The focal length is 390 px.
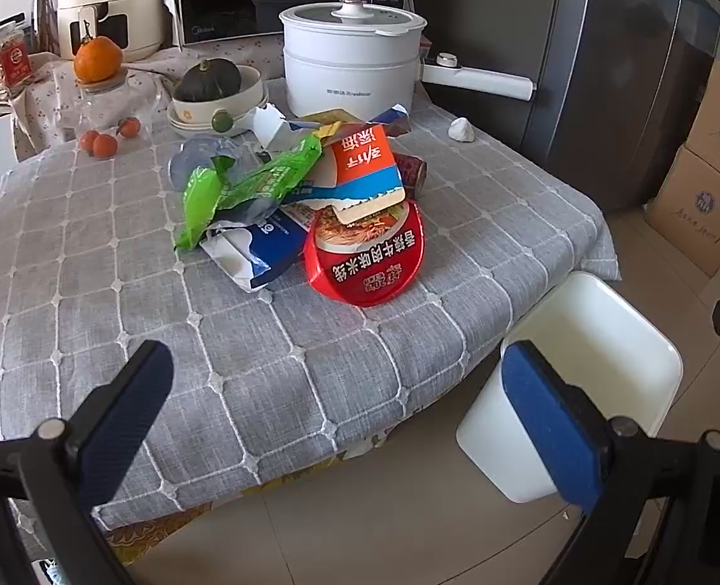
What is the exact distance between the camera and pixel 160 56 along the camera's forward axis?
0.60m

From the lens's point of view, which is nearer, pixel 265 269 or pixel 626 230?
pixel 265 269

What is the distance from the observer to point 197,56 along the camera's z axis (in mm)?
607

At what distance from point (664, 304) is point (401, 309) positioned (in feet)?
2.89

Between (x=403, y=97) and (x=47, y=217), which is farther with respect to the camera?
(x=403, y=97)

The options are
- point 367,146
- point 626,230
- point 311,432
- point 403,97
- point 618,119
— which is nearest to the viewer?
point 311,432

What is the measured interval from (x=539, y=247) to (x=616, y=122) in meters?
0.54

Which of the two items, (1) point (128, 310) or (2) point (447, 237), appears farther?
(2) point (447, 237)

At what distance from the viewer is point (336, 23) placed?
0.43 m

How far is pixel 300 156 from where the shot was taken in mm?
318

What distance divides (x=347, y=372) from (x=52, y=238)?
1.260ft

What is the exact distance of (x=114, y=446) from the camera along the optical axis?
73 mm

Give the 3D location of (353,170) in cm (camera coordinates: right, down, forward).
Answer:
(-0.5, -10.7, 33.2)

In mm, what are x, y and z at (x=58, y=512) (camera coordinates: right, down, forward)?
(-51, 41, 45)

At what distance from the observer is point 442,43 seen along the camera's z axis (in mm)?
812

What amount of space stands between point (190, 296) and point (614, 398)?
23.06 inches

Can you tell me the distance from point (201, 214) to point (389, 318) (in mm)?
187

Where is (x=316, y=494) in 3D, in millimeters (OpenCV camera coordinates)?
(-59, 301, 519)

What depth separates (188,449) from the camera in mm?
259

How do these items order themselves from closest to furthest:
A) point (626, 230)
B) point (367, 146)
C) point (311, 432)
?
point (311, 432)
point (367, 146)
point (626, 230)

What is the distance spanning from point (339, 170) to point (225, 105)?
278 mm

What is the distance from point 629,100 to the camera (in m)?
0.65

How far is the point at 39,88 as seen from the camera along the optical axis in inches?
19.09
